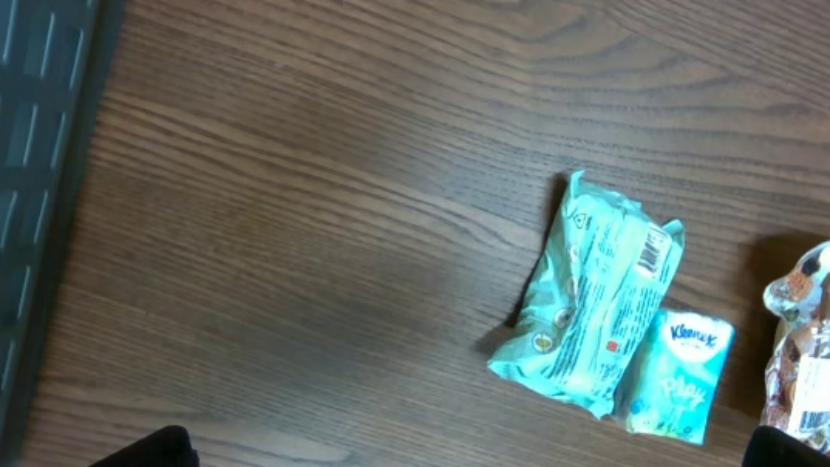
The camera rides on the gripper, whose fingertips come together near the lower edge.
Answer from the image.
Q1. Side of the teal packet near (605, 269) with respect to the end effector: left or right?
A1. Right.

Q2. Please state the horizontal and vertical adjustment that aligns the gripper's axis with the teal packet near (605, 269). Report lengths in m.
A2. 0.088 m right, 0.043 m down.

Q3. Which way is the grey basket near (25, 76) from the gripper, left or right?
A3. Left.

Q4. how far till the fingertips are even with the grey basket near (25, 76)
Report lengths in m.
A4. Approx. 0.134 m.

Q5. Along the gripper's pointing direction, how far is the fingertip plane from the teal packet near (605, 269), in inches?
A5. Approx. 7.0 in.

